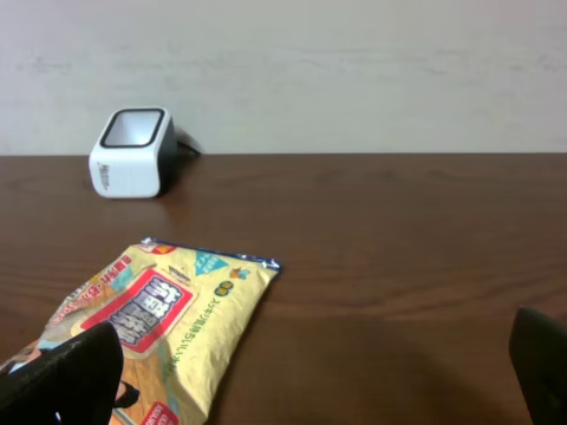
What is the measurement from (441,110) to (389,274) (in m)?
0.327

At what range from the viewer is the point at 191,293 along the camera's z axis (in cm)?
30.1

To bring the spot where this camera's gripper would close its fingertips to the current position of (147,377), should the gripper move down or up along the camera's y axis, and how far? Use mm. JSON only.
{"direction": "down", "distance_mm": 59}

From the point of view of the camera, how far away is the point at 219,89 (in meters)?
0.572

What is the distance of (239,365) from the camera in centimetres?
28.1

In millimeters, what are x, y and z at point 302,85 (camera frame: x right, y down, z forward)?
(29, -186, 560)

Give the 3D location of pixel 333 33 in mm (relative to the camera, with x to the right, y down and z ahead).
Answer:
(70, -246, 522)

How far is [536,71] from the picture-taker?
20.61 inches

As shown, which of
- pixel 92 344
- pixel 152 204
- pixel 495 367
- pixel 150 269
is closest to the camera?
pixel 92 344

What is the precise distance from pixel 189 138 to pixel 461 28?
42.8 centimetres

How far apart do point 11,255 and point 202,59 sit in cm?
34.3

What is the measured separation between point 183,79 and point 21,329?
386 mm

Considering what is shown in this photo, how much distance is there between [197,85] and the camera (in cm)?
57.3

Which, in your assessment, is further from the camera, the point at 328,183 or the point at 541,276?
the point at 328,183

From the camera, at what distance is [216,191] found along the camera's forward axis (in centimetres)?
51.3

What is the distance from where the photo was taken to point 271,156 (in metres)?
0.606

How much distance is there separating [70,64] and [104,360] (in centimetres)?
60.5

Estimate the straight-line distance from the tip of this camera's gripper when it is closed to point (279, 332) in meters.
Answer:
0.220

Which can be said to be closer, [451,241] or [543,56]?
[451,241]

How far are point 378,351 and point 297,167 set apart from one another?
336mm

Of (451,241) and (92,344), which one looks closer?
(92,344)

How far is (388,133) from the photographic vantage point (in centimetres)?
58.7

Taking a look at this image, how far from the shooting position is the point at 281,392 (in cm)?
26.0

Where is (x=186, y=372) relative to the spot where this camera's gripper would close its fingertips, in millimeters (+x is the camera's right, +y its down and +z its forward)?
(-66, 66, 150)

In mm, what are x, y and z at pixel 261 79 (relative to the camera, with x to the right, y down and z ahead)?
(-31, -194, 561)

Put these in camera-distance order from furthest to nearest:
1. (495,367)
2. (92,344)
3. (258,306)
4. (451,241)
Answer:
(451,241)
(258,306)
(495,367)
(92,344)

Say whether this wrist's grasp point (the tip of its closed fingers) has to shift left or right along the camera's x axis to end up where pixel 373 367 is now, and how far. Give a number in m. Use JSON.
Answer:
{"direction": "right", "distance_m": 0.060}
